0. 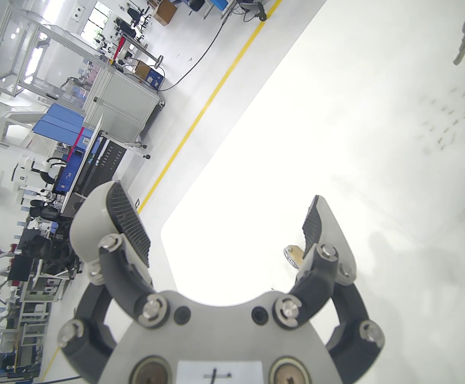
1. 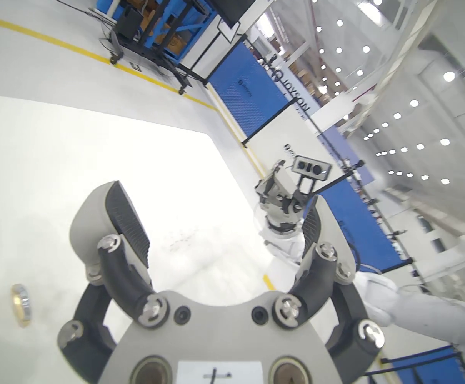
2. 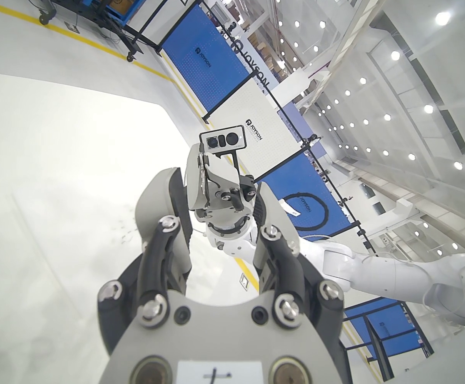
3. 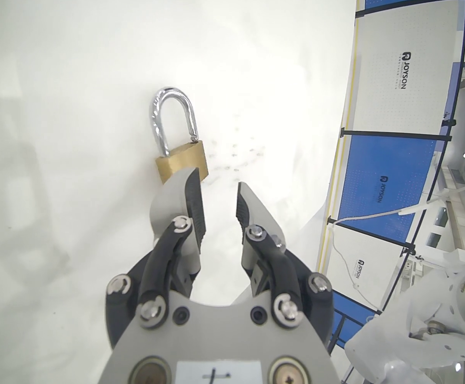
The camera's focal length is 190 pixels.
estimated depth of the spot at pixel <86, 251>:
0.12m
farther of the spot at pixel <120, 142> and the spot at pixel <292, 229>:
the spot at pixel <292, 229>
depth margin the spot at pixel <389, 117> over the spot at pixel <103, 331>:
2.12m
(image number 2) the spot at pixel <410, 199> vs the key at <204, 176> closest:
the key at <204, 176>
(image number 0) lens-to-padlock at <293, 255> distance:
0.28m
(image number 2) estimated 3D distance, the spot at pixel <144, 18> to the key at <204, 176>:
3.72m
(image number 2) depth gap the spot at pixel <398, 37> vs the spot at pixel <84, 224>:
3.17m
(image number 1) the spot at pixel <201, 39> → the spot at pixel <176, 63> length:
0.54m
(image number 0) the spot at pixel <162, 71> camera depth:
3.50m
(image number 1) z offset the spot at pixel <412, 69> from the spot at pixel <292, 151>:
0.85m
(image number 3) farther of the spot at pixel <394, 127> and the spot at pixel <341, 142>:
the spot at pixel <341, 142>
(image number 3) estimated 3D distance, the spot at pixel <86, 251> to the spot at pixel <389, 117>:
3.15m
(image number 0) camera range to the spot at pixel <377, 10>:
0.31m
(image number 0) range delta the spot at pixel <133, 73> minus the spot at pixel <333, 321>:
2.69m
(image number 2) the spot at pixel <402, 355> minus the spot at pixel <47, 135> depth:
3.31m
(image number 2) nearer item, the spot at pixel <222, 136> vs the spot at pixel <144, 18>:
the spot at pixel <222, 136>
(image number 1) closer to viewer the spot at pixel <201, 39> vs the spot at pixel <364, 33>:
the spot at pixel <201, 39>
